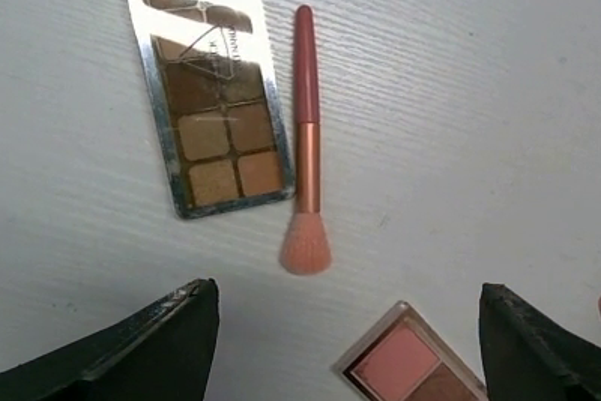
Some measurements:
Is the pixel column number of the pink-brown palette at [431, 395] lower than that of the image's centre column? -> no
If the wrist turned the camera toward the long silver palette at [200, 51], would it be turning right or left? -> left
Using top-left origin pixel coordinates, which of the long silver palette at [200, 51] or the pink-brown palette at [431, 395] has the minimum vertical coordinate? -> the long silver palette
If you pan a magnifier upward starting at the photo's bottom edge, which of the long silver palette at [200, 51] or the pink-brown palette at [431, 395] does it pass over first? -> the pink-brown palette
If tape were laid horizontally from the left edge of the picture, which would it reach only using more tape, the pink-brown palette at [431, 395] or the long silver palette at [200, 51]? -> the pink-brown palette
